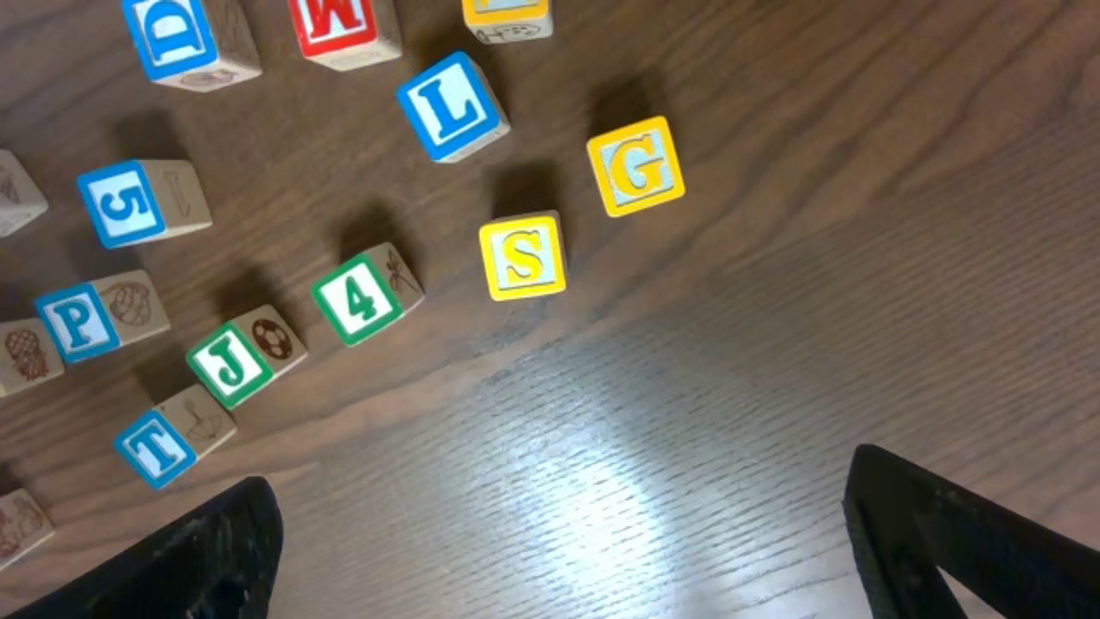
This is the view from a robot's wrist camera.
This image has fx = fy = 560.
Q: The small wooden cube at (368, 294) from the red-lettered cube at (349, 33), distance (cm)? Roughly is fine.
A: My estimate is 10cm.
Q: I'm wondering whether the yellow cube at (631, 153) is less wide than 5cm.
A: yes
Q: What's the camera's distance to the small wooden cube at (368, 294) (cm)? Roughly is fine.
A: It's 22cm away.
